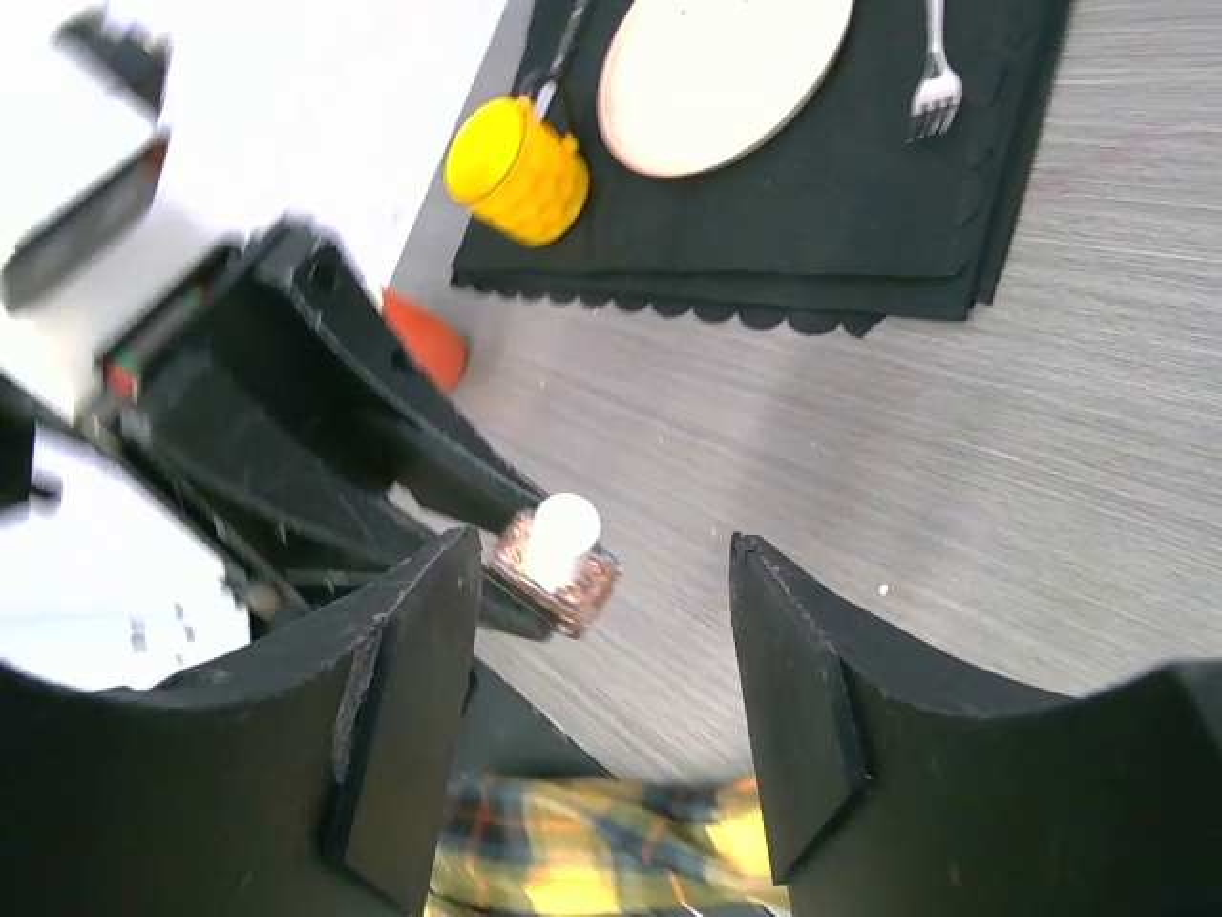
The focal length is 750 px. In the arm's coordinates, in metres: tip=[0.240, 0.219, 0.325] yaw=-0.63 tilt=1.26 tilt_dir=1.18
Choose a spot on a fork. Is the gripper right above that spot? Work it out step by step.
Fork: at (940, 90)
Spot straight below the gripper: (966, 640)
Gap right in the picture ≈ 0.032 m, after correcting for the viewing angle (in raw pixels, the point is left of the landing spot)
Gap up in the picture ≈ 0.318 m
Picture right, in the arm's axes = (cos(yaw), sin(yaw)) = (cos(-0.63), sin(-0.63)) = (0.808, -0.589)
Picture up, in the arm's axes = (-sin(yaw), cos(yaw)) = (0.589, 0.808)
Move = gap right * picture right + gap up * picture up = 0.032 * (0.808, -0.589) + 0.318 * (0.589, 0.808) = (0.213, 0.238) m
Goal = tip + move = (0.240, 0.219) + (0.213, 0.238) = (0.453, 0.457) m
Length of the move = sqrt(0.213^2 + 0.238^2) = 0.319 m
Lined up (within 0.02 m)? 0.319 >= 0.02, so no
